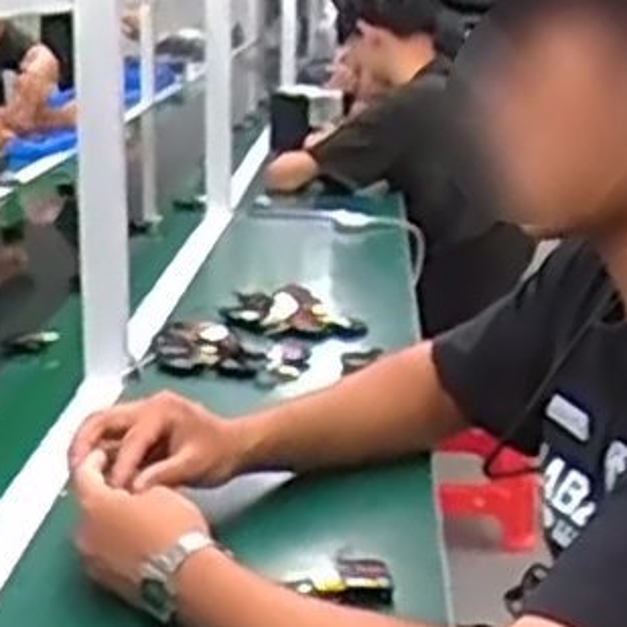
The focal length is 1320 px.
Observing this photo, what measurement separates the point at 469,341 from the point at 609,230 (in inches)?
9.22

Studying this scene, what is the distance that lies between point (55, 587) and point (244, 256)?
1.168 metres

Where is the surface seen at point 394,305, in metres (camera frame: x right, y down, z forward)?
(0.112, -0.011, 1.862)

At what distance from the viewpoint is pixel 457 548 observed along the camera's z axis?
249.2 cm

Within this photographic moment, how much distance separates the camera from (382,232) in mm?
1916

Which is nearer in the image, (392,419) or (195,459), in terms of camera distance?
(195,459)

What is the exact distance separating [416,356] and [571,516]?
0.682ft

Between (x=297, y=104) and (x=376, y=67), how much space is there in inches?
9.72

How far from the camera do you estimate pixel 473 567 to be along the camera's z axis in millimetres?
2494

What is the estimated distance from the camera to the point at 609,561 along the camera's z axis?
25.49 inches

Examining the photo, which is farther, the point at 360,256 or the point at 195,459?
the point at 360,256

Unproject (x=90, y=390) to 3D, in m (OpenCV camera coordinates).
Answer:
(-0.208, 0.072, 1.224)

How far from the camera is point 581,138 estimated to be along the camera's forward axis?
32.69 inches

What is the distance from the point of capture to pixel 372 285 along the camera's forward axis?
185.8cm

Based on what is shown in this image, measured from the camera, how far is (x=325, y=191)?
2203 millimetres

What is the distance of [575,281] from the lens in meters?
0.968

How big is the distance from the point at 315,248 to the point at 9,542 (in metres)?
1.134

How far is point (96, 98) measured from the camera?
3.938 feet

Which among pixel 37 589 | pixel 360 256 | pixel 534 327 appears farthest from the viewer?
pixel 360 256

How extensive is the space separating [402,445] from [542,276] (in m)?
0.202

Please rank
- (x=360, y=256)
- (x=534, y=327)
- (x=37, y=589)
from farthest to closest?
(x=360, y=256)
(x=534, y=327)
(x=37, y=589)

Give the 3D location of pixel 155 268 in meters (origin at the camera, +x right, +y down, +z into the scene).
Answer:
(-0.236, -0.066, 1.969)
